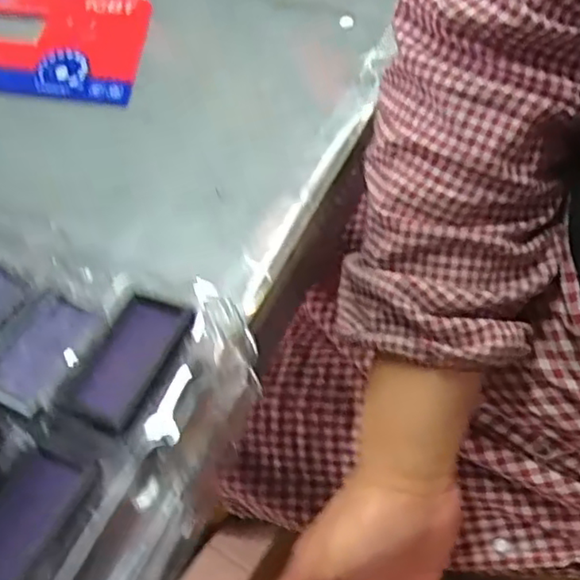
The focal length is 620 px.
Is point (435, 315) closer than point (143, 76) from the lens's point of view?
Yes

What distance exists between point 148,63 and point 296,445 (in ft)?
0.880

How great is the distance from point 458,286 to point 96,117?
0.705ft

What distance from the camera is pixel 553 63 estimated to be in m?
0.259

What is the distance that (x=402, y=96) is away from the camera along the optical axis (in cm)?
29.5

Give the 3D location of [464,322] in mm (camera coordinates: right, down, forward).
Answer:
(81, 15, 282)

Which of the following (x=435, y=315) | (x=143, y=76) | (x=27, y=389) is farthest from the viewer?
(x=143, y=76)

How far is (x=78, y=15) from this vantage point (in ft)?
1.308

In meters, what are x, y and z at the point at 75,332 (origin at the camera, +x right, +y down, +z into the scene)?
(-0.075, 0.016, 0.224)

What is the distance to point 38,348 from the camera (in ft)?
0.720

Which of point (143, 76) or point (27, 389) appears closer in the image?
point (27, 389)

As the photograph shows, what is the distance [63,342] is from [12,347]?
16mm

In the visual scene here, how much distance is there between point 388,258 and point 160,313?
5.25 inches

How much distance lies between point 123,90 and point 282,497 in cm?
28.9

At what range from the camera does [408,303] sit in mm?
286

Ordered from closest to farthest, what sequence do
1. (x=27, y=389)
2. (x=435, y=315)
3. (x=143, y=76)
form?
(x=27, y=389) < (x=435, y=315) < (x=143, y=76)

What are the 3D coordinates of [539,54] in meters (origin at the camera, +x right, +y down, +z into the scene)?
(0.104, -0.097, 0.258)

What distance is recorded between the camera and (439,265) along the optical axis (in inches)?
11.41

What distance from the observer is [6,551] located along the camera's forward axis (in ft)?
0.556

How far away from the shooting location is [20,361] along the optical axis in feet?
0.710

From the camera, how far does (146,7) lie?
1.310ft

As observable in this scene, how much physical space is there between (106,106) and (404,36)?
168 millimetres
